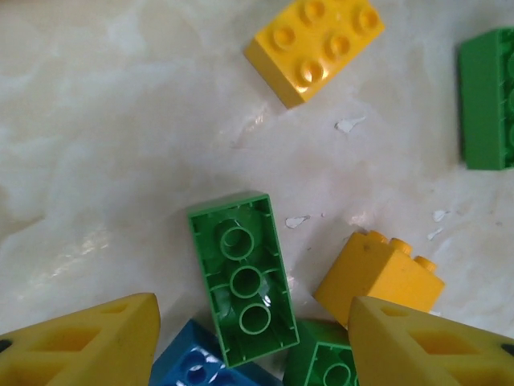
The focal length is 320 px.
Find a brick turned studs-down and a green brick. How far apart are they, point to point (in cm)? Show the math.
Brick turned studs-down: at (242, 277), depth ≈ 13.1 cm
Green brick: at (489, 100), depth ≈ 14.6 cm
Offset across the image ≈ 13.9 cm
Depth offset = 14.6 - 13.1 = 1.5 cm
Distance = √(offset across the image² + depth offset²) = √(13.9² + 1.5²) = 14.0 cm
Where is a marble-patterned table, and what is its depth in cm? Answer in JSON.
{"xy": [121, 145], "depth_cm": 12.7}
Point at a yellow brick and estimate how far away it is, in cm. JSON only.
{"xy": [315, 48], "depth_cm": 12.2}
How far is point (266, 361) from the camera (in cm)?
15.2
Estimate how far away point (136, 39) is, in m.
0.12
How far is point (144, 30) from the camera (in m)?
0.12
